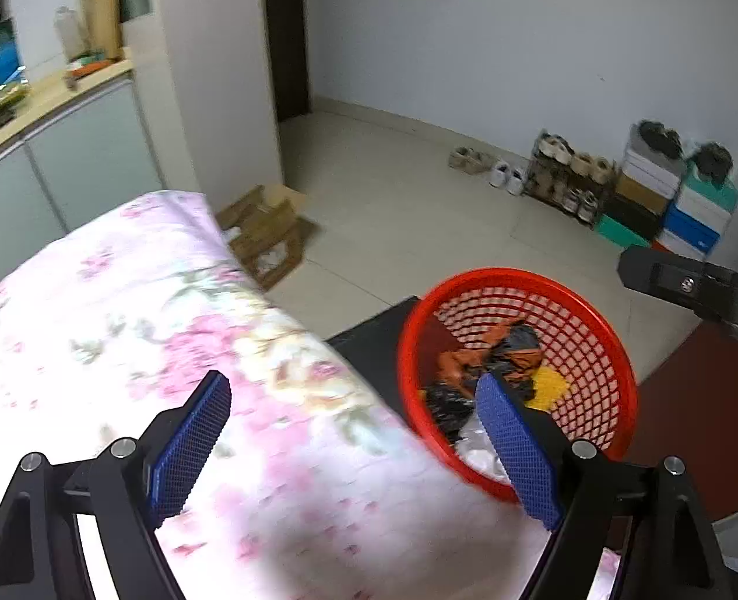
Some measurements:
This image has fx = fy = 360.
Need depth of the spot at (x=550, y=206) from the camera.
About 153.8cm
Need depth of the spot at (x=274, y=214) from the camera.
About 102.9cm
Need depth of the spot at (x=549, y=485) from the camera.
About 6.5cm
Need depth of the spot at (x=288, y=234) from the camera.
About 110.6cm
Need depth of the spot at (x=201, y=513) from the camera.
About 16.2cm
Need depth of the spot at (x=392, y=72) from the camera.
About 176.2cm
